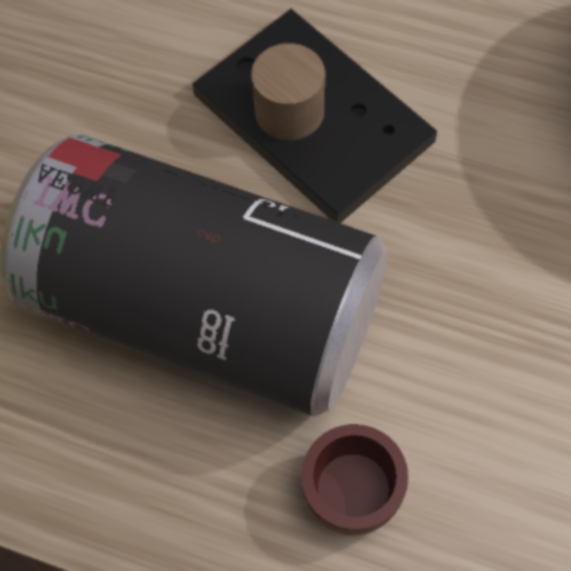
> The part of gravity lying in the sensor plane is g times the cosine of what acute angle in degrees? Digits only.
65
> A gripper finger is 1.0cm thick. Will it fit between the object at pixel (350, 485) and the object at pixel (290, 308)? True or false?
false
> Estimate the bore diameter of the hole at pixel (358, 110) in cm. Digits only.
0.7
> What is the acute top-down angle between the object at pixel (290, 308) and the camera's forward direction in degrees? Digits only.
65
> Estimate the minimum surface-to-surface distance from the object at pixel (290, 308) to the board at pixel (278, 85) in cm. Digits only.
2.5
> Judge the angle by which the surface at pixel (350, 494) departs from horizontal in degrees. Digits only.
0
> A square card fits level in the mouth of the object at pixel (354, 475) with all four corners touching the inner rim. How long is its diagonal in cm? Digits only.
2.8
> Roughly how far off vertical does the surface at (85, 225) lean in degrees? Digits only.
72
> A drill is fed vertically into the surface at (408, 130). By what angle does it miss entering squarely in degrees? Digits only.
0
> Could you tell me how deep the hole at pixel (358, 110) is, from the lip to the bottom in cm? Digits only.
0.4
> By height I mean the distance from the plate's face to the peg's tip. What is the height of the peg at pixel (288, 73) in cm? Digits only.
2.6
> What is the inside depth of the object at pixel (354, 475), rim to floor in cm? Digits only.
1.8
